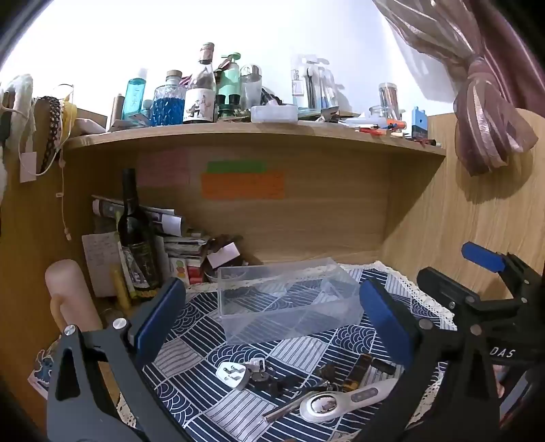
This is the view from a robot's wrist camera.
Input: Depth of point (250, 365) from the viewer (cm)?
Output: About 25.1 cm.
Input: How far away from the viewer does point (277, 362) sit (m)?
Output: The camera is 0.262 m from point (277, 362).
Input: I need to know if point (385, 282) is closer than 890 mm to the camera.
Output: yep
